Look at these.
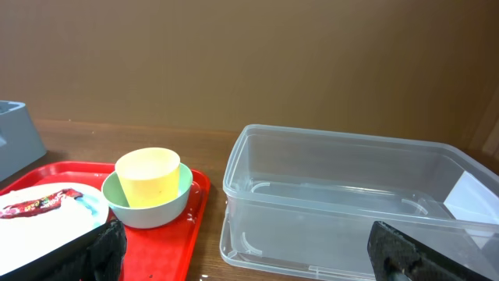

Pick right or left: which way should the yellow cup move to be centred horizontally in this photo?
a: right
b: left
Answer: a
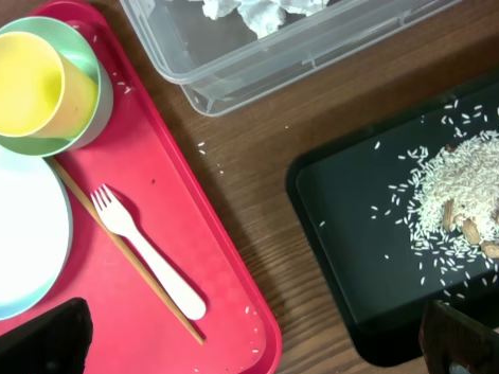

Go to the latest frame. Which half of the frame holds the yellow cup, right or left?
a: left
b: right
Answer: a
